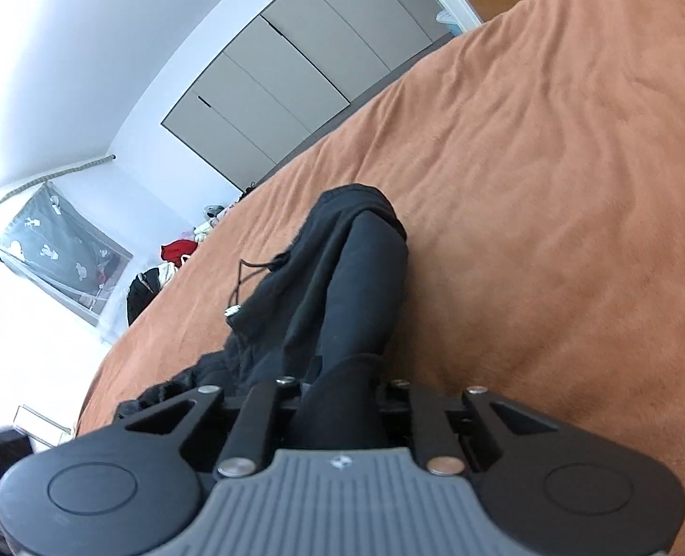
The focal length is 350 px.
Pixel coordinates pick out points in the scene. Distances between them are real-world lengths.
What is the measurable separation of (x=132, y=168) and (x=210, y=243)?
2.954 meters

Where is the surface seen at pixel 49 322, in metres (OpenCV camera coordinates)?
(-1.856, 0.276, 1.661)

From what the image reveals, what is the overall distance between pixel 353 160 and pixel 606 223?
29.4 centimetres

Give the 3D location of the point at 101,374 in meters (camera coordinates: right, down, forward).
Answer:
(-0.690, 0.275, 0.815)

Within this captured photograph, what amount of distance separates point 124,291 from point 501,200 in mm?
2697

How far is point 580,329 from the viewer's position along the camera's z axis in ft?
0.441

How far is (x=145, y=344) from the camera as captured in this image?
2.121 ft

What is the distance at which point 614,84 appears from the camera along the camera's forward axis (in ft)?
0.594

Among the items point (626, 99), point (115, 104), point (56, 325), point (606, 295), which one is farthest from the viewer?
point (115, 104)

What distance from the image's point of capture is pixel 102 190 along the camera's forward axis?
2457mm

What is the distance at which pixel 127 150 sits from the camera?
2.659m

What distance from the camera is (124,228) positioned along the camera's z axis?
8.283 feet

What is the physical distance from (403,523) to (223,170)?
10.455 feet

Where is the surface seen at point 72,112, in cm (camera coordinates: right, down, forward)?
(-194.2, -118.7, 178.1)

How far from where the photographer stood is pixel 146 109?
243.1 cm

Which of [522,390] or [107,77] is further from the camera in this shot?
[107,77]

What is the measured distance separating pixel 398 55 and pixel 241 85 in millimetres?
1219

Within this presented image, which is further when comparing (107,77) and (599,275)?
(107,77)

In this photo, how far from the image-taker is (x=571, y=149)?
191mm

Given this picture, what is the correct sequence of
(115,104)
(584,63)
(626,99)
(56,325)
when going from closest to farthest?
(626,99)
(584,63)
(56,325)
(115,104)

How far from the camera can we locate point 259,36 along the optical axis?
211.3cm

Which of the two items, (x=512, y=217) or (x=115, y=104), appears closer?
(x=512, y=217)

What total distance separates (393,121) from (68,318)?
7.803 ft
